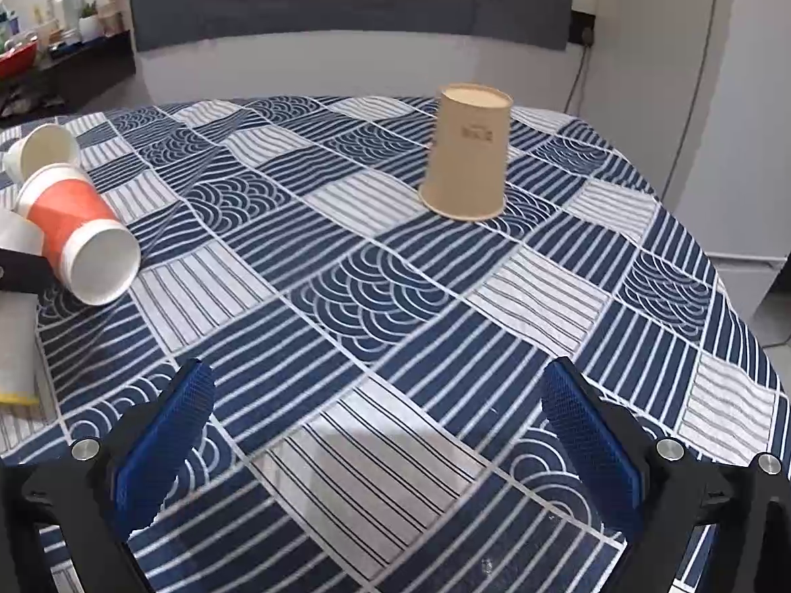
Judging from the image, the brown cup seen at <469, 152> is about 10.2 centimetres long.
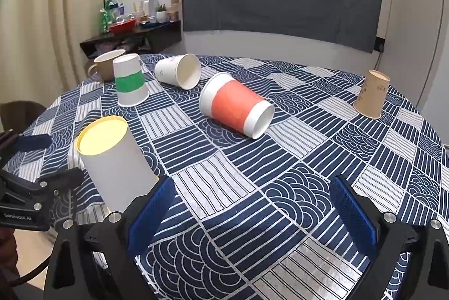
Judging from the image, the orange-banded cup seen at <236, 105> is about 10.9 centimetres long.
